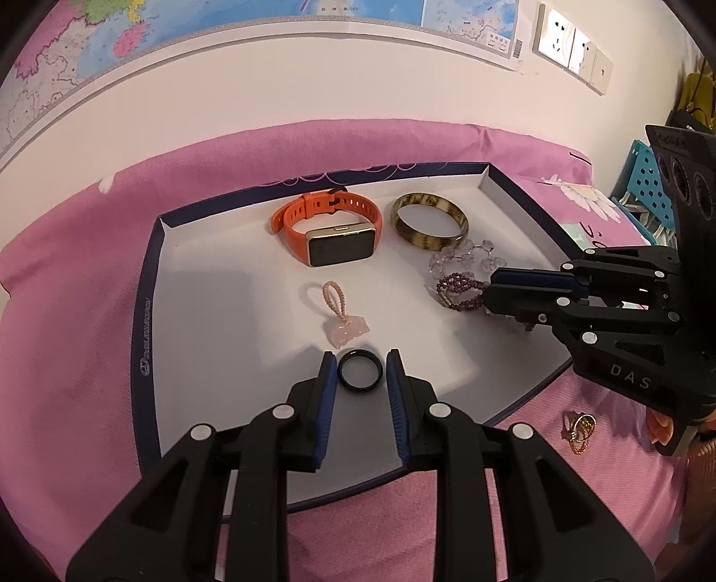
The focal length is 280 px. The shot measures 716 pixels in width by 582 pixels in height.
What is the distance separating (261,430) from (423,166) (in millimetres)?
221

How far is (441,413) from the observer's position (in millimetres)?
75

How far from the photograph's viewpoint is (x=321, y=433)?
0.246ft

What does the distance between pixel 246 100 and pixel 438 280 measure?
0.759 feet

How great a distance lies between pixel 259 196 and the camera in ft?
0.591

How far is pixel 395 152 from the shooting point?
0.266 m

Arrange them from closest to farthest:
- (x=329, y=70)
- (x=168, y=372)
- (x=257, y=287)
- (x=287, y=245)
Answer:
(x=168, y=372) → (x=257, y=287) → (x=287, y=245) → (x=329, y=70)

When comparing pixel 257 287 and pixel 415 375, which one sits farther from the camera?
pixel 257 287

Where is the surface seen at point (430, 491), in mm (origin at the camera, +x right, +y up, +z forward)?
(32, -92, 98)

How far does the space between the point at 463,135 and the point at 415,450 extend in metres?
0.332

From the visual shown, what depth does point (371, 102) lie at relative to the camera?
239 mm

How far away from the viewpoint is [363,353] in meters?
0.136

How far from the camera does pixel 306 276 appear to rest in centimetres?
16.5

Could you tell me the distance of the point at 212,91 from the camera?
17.4 cm

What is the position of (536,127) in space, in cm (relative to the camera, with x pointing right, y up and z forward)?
(27.9, 25.7, 31.4)

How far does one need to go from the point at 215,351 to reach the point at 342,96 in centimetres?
25.1

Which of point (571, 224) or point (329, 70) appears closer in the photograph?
point (329, 70)

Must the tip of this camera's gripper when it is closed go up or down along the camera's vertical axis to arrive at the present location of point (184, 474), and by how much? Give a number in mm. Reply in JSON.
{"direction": "down", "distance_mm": 17}

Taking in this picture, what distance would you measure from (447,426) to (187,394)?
12.2 centimetres

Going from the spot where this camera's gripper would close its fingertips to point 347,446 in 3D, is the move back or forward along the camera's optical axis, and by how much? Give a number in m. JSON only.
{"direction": "back", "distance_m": 0.021}

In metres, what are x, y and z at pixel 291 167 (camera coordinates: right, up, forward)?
(-0.066, 0.118, 0.241)

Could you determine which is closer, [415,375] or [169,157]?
[415,375]

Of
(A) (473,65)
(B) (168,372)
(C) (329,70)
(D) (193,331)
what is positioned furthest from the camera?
(A) (473,65)

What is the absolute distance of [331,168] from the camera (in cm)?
25.6

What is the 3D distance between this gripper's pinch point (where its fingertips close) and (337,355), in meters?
0.013

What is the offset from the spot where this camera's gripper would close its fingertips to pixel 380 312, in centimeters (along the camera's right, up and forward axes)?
(1.1, 2.2, 2.4)

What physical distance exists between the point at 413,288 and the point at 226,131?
0.226 metres
